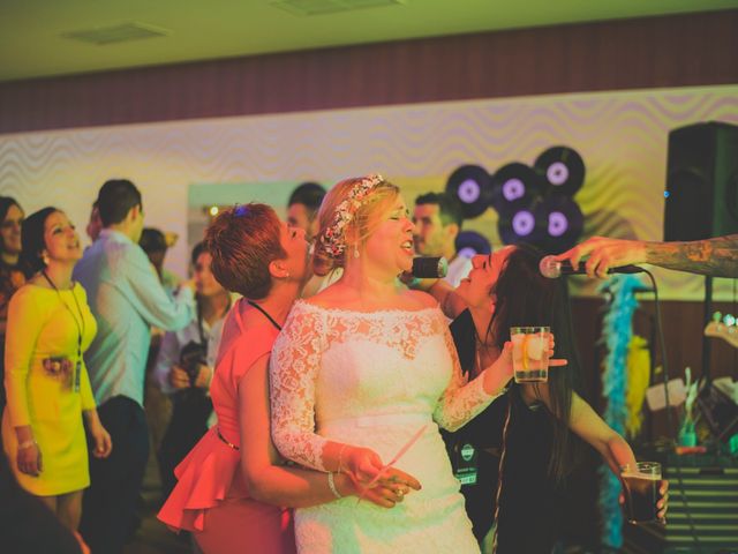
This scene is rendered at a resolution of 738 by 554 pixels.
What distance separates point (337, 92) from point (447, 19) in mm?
1203

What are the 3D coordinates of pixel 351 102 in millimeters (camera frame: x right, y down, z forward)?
(-130, -1270, 7035)

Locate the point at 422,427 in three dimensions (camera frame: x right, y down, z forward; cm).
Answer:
(13, 37, 239)

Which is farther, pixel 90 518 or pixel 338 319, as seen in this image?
pixel 90 518

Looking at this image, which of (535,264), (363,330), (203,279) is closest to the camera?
(363,330)

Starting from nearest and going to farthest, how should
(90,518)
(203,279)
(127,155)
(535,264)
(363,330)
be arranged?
(363,330) < (535,264) < (90,518) < (203,279) < (127,155)

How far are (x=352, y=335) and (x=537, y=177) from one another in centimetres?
402

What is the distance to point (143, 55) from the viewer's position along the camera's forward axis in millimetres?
7562

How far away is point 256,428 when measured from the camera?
7.81ft

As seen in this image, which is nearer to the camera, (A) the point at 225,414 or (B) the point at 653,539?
(A) the point at 225,414

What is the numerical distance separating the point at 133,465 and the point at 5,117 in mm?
5347

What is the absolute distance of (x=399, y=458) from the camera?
7.66 feet

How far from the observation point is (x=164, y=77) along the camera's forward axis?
790 cm

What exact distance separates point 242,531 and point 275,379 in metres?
0.51

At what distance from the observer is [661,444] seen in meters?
4.93

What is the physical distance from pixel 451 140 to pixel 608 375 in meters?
2.11

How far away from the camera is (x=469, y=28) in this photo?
6.43 metres

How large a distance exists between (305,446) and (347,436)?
0.13 meters

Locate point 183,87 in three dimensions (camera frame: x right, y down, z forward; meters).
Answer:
(-1.49, -1.53, 7.80)

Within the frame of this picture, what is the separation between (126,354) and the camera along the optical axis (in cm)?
458

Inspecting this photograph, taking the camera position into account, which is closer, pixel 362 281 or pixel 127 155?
pixel 362 281

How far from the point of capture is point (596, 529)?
5266 mm

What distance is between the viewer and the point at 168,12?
6.19 m
